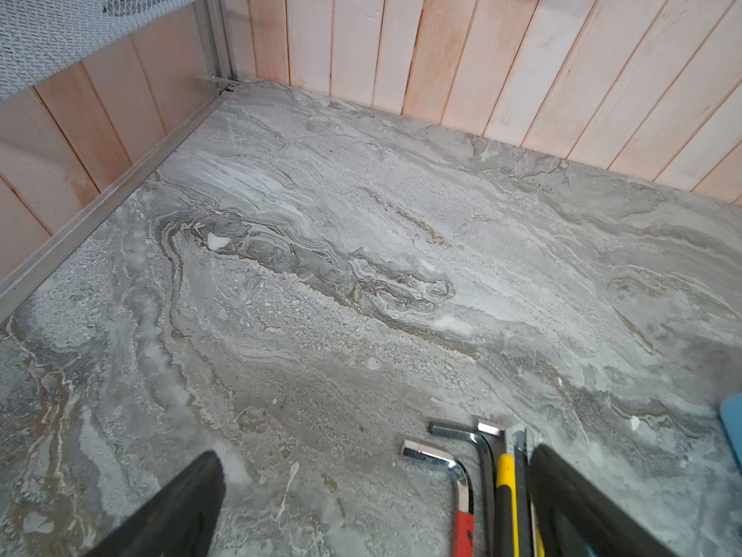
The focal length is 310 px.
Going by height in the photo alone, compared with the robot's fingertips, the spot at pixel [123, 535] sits lower.
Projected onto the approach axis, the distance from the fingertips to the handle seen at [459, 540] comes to 4.1cm.
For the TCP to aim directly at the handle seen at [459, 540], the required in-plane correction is 5.2cm to the right and 12.2cm down.
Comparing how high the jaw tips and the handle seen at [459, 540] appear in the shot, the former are higher.
